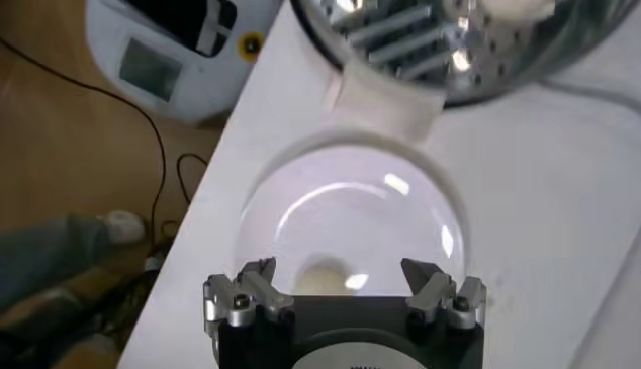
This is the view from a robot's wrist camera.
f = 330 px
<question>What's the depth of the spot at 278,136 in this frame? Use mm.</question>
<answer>457 millimetres</answer>
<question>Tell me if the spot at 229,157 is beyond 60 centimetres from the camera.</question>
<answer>no</answer>
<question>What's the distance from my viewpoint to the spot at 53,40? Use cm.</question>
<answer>121.1 centimetres</answer>
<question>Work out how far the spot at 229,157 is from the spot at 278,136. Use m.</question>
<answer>0.074 metres</answer>
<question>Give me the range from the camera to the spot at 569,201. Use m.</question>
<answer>0.455 metres</answer>
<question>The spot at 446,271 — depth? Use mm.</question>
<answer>453 millimetres</answer>
